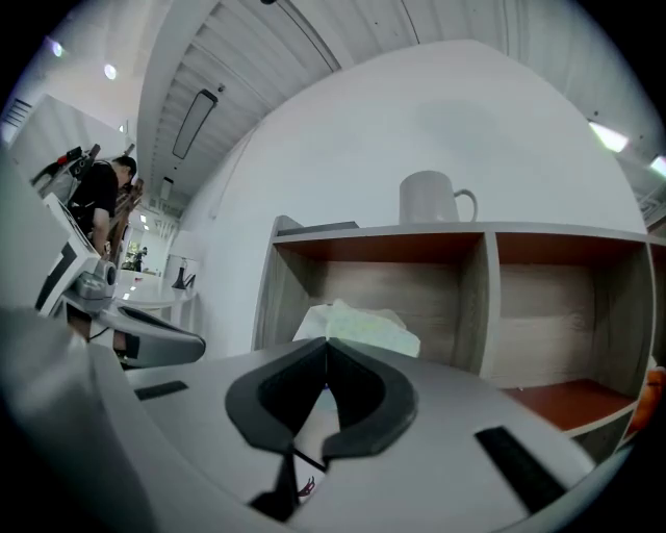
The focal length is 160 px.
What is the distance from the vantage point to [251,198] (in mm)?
701

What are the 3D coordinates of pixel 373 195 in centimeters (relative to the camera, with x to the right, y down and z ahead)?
(9.5, -16.0, 34.4)

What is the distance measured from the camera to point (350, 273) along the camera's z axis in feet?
1.074

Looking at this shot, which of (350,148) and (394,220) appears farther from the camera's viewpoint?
(350,148)

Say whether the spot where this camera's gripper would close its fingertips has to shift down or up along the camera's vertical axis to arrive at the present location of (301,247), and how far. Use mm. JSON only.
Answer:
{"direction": "up", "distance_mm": 82}

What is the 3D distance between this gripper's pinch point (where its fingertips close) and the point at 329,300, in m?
0.231

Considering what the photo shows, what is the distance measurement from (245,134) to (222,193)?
118.0cm

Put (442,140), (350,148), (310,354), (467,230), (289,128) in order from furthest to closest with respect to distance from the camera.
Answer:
(289,128) > (350,148) > (442,140) > (467,230) > (310,354)

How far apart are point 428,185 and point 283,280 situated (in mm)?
285

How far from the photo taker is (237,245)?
2.108 feet

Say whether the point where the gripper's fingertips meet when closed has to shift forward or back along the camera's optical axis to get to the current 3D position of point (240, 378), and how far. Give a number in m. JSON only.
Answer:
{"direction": "back", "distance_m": 0.060}

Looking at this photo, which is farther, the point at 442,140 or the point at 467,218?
the point at 442,140

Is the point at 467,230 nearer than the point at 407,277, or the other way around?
the point at 467,230

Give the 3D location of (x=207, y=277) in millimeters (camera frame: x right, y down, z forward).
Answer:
(-737, 82, 788)

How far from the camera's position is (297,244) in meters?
0.258

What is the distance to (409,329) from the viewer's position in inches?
9.56

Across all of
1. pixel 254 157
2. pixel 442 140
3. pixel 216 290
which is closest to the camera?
pixel 442 140

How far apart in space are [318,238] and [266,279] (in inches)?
4.83

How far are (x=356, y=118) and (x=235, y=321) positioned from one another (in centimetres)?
89.0

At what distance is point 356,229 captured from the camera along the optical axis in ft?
0.625

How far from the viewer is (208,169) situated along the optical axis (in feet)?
6.989

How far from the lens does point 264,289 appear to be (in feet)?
0.851

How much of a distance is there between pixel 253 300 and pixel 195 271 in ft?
3.098

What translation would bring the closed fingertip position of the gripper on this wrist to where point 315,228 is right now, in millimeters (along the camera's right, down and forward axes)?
(-18, -107, 129)

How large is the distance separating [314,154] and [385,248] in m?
0.509

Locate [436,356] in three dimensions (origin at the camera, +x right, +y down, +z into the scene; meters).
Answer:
(0.170, 0.152, 0.208)

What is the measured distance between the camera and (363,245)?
0.703 ft
